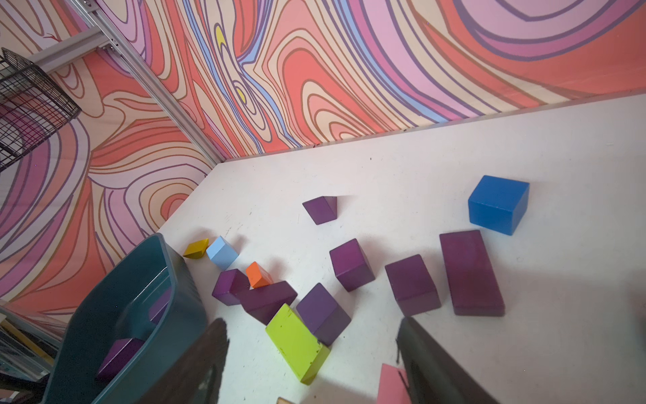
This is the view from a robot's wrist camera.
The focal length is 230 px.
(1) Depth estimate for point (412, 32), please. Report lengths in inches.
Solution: Close to 11.4 in.
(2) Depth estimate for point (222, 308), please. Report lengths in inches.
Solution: Close to 11.6 in.
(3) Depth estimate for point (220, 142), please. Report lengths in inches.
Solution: Close to 27.9 in.
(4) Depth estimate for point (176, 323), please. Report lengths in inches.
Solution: Close to 9.5 in.
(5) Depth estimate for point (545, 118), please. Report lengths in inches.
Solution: Close to 9.5 in.
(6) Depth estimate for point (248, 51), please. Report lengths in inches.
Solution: Close to 16.9 in.
